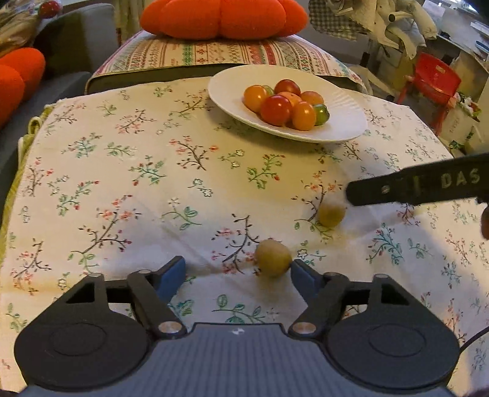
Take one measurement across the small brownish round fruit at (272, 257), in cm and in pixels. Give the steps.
Actual size ≈ 2.6 cm
Edge pixels: (265, 275), (279, 242)
Size in pixels = √((279 - 265)² + (275 - 242)²) = 36 px
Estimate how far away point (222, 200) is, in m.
0.20
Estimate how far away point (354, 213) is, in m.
0.20
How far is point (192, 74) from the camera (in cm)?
32.8
